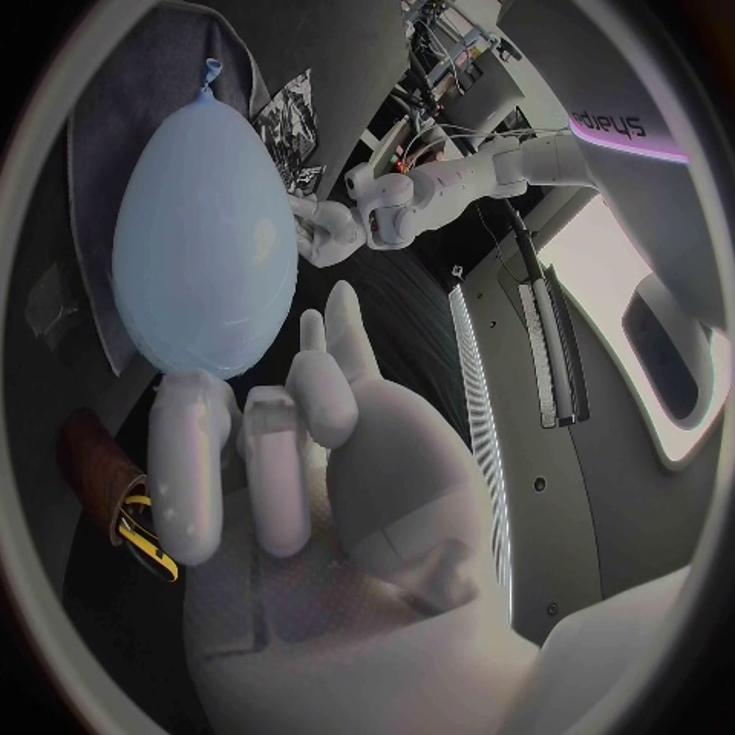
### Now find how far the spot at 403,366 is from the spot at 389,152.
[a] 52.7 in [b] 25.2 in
a

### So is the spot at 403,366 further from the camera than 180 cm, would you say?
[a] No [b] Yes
a

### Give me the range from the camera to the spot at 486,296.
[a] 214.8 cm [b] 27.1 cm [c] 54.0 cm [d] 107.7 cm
a

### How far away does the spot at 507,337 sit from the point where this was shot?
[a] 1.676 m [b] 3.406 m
a

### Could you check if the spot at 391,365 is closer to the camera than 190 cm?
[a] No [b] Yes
b

